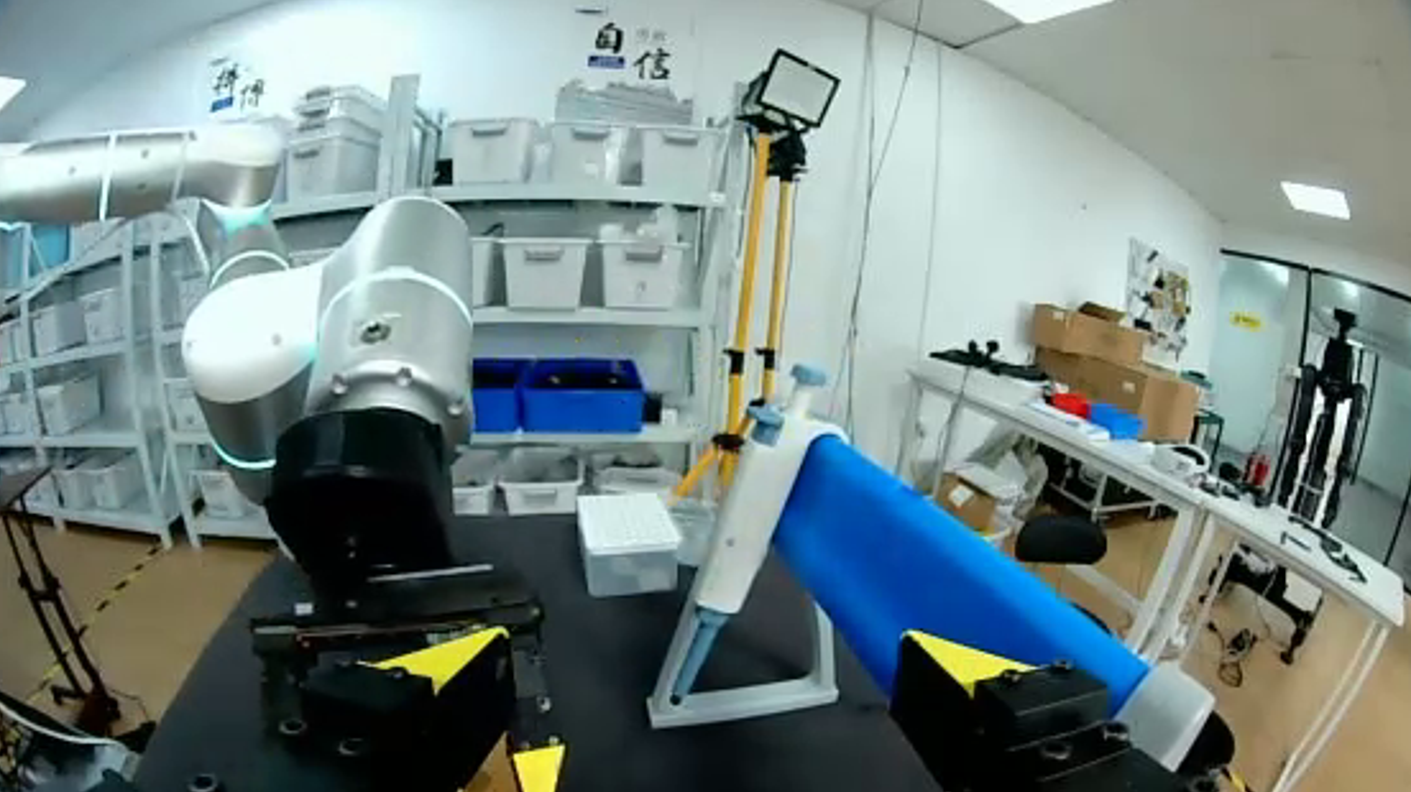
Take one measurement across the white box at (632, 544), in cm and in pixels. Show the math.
True size ≈ 10.8 cm
Edges: (582, 547), (681, 542)
Size in the image = sqrt((681 - 582)^2 + (547 - 542)^2) = 99 px
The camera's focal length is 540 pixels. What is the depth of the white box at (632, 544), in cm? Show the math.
Distance = focal length * true size / size in the image = 540 * 10.8 / 99 = 58.9 cm
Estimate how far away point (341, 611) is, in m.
0.178
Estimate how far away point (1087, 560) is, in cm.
122.4
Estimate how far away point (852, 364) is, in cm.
259.5
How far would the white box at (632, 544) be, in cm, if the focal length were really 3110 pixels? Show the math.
Distance = focal length * true size / size in the image = 3110 * 10.8 / 99 = 339.3 cm
